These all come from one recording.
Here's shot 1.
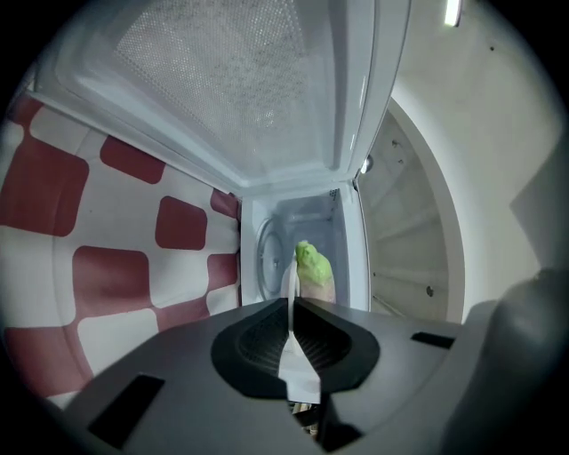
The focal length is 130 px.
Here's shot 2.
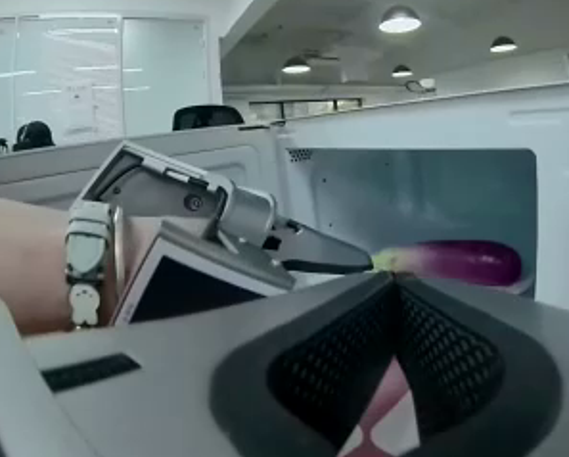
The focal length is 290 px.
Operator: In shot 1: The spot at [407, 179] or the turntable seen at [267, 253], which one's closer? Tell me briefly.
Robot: The turntable seen at [267, 253] is nearer the lens.
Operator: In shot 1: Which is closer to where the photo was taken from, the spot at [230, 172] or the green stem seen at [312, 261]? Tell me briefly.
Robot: The closer one is the green stem seen at [312, 261].
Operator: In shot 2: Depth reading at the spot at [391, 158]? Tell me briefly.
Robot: The camera is 44.7 cm from the spot at [391, 158].
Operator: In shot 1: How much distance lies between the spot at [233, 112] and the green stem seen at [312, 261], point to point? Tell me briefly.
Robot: It's about 15.3 cm.
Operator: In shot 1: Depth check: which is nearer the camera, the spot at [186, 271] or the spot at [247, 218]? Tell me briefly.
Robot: The spot at [186, 271], it seems.
